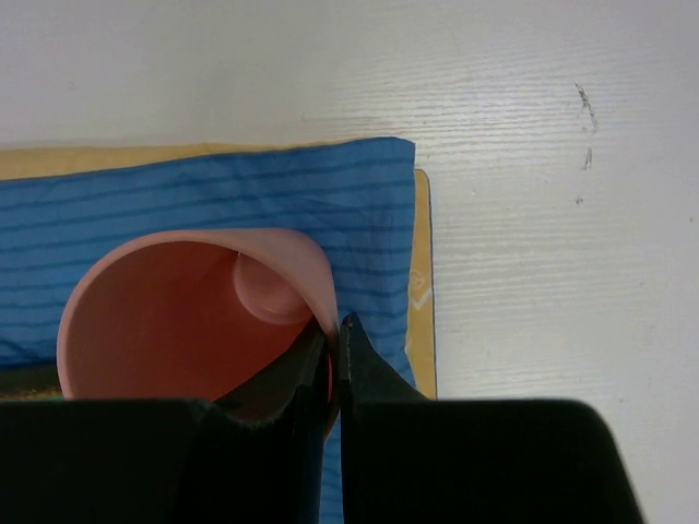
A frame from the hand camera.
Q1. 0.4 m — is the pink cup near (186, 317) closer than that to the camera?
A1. yes

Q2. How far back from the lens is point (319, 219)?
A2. about 23.5 cm

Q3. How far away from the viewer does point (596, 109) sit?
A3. about 23.1 cm

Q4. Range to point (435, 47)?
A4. about 22.9 cm

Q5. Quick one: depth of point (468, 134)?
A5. about 23.6 cm

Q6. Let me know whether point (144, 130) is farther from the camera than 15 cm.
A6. yes

